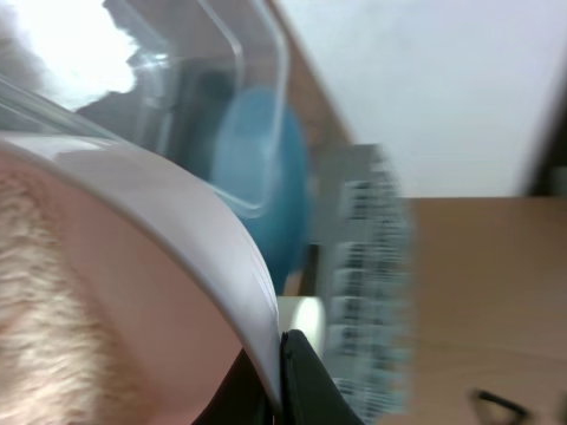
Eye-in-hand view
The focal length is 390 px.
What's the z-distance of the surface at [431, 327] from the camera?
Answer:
roughly 105.8 cm
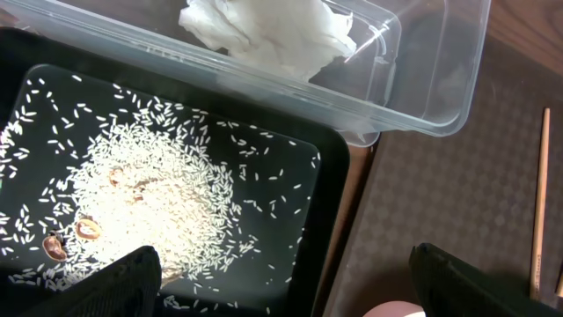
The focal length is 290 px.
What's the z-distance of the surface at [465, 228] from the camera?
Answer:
roughly 30.5 cm
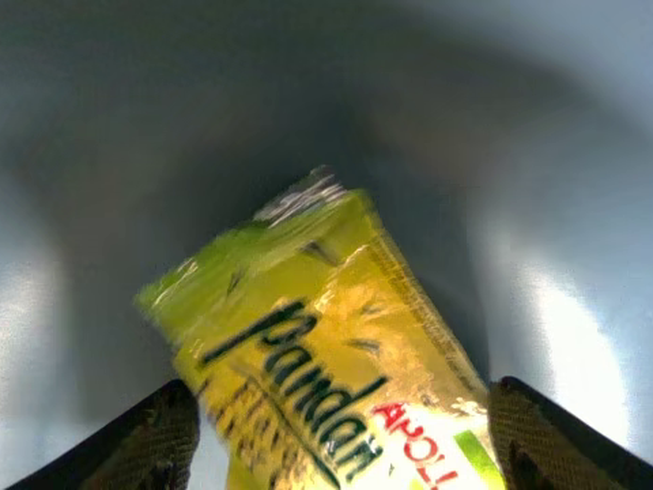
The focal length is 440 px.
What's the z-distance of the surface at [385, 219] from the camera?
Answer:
roughly 9.7 cm
